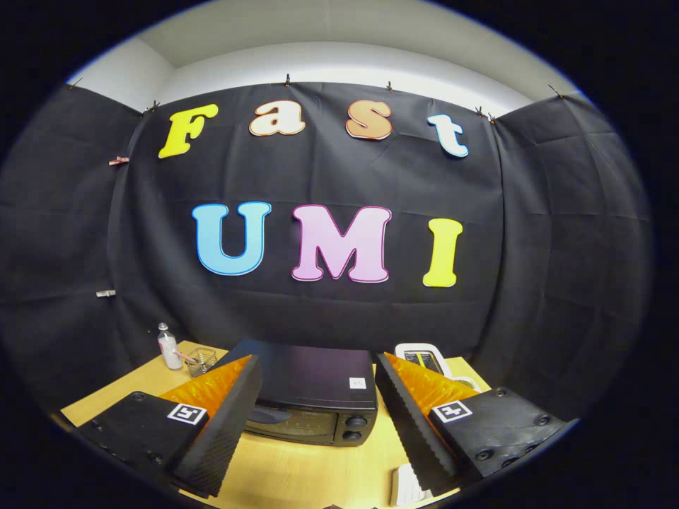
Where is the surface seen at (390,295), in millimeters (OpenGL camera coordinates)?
(193, -174, -837)

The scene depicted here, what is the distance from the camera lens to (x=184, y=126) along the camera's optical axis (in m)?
0.710

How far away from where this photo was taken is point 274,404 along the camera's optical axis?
284 millimetres

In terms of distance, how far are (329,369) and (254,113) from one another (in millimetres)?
1065

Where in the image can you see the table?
(297, 474)

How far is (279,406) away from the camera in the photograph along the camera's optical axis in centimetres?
28.3

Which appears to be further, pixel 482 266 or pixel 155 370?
pixel 482 266

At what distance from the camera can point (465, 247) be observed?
2.869 feet

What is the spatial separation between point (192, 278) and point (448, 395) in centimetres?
91.0

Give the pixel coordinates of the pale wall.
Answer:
(346, 59)

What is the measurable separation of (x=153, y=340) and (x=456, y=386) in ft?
3.730

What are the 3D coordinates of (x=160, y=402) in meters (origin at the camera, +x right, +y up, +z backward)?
(-0.070, -0.068, -0.051)

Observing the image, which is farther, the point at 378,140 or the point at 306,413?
the point at 378,140

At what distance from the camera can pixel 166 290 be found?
717 mm

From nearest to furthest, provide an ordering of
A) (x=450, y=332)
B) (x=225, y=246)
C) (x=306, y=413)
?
(x=306, y=413), (x=225, y=246), (x=450, y=332)

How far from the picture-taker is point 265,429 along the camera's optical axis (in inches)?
11.81

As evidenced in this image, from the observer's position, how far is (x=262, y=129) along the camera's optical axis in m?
0.763

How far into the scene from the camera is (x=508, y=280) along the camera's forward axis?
0.864 meters

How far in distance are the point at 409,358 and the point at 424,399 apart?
0.503 metres
